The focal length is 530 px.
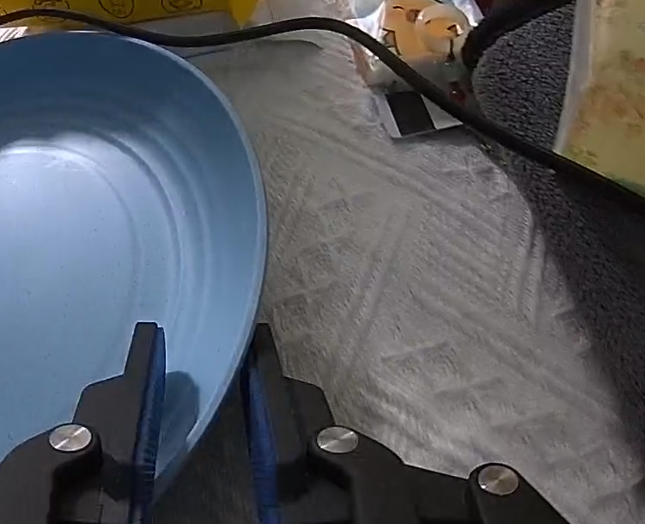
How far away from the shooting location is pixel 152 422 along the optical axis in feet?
0.287

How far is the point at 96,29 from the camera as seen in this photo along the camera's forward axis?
0.609 feet

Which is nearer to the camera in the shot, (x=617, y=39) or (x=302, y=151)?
(x=617, y=39)

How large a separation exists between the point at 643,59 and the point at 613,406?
0.084 meters

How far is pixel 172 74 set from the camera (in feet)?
0.499

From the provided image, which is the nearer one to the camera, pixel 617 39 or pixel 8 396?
pixel 617 39

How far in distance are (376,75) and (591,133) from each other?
9.3 centimetres

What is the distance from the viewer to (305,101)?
18.8 cm

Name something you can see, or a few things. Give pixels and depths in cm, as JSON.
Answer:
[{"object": "white textured cloth", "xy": [422, 238], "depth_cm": 15.4}]

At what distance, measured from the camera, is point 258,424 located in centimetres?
8.9

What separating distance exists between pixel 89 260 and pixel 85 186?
0.027 m

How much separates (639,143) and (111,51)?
162 millimetres

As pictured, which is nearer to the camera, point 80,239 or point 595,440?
point 595,440

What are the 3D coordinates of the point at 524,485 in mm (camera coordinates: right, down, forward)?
(34, 35, 75)

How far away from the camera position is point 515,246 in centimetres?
15.0

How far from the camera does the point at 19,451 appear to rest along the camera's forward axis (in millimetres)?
69

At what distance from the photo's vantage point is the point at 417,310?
0.464ft

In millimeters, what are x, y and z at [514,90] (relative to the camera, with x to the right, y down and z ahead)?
(60, -48, 145)
